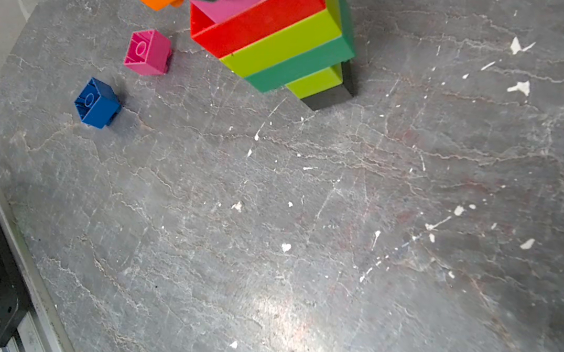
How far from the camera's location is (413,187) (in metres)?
0.202

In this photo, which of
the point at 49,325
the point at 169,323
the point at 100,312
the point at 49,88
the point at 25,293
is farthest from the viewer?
the point at 49,88

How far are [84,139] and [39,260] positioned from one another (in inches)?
4.84

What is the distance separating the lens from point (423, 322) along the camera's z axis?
0.599 feet

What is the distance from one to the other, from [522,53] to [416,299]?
0.144 metres

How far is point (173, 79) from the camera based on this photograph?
350 mm

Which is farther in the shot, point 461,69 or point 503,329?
point 461,69

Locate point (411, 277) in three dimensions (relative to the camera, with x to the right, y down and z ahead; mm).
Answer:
(74, 54, 191)

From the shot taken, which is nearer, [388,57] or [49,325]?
[388,57]

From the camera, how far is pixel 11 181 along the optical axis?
47.2 cm

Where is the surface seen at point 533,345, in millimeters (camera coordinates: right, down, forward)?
(122, 77, 152)

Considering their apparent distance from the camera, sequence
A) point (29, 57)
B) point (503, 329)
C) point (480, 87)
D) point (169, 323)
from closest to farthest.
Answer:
point (503, 329) → point (480, 87) → point (169, 323) → point (29, 57)

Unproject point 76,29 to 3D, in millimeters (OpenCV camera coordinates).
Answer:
(-241, -164, 475)

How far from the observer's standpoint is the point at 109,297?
329mm

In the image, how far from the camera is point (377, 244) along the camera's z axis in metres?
0.207

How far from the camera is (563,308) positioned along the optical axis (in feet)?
0.487

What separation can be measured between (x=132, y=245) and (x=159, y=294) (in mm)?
54

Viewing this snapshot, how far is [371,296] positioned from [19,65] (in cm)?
55.8

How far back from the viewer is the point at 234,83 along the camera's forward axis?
30.5 cm

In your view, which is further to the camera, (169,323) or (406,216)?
(169,323)

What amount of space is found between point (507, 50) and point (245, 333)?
23.5cm

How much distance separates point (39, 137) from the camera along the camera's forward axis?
46.0 centimetres
